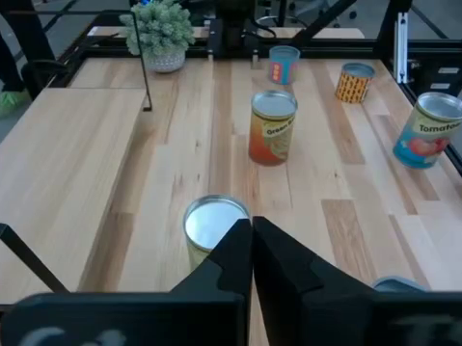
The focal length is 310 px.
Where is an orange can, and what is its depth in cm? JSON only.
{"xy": [274, 102], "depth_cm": 45.3}
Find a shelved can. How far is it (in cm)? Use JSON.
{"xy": [440, 112], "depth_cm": 43.6}
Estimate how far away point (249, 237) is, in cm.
8.7
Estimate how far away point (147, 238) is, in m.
0.410
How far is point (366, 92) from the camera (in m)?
0.650
